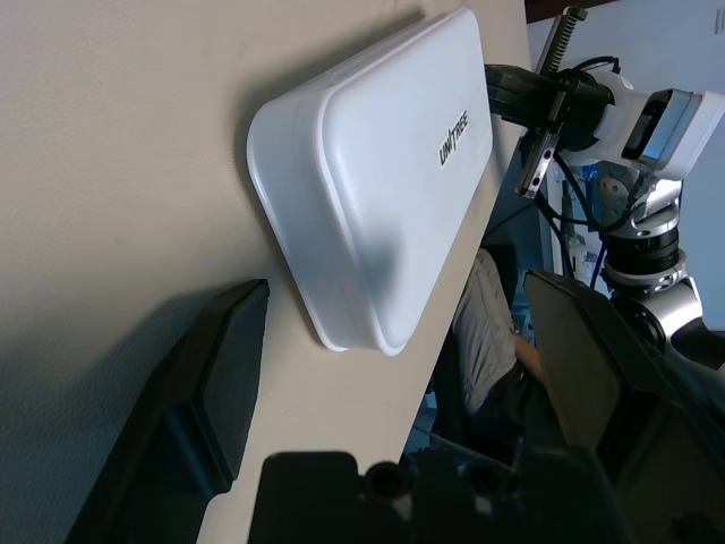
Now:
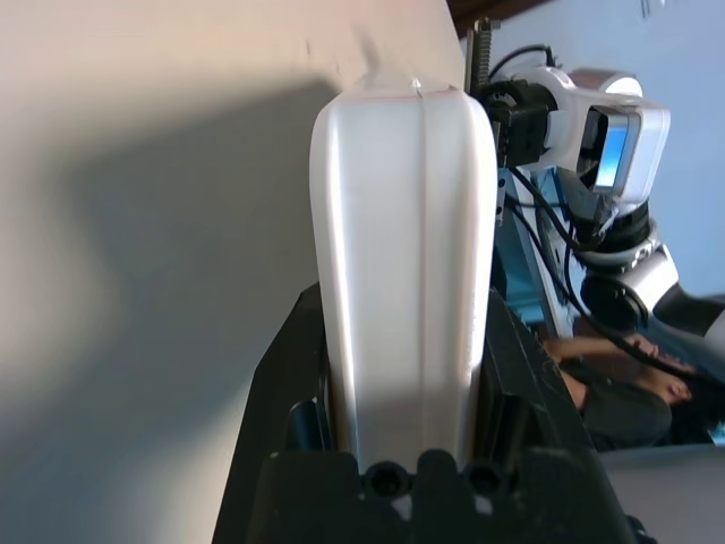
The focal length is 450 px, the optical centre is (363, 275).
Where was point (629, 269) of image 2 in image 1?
[651, 292]
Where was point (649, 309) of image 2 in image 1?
[667, 337]
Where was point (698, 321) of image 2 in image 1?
[714, 354]
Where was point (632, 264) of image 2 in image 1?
[655, 288]
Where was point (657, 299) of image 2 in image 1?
[676, 330]
